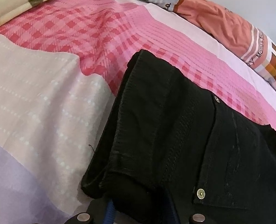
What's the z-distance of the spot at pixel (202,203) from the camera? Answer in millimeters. roughly 126 millimeters
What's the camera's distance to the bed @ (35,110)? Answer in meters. roughly 0.12 meters
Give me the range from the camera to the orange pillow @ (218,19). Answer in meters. roughly 0.44 meters
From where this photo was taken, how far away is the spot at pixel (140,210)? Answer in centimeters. roughly 10 centimeters
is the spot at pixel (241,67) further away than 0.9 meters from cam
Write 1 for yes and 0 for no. 0
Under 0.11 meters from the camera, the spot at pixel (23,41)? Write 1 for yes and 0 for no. 0
